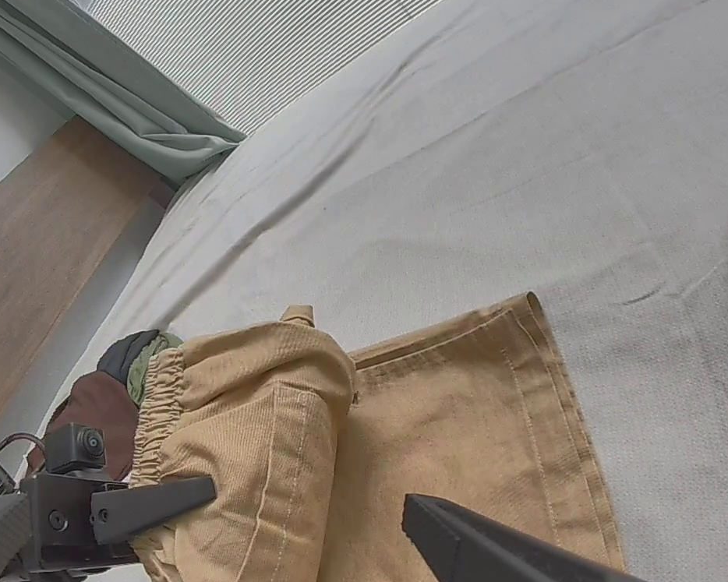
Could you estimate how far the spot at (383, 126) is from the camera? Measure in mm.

Roughly 616 millimeters from the viewpoint.

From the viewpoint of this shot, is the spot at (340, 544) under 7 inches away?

No

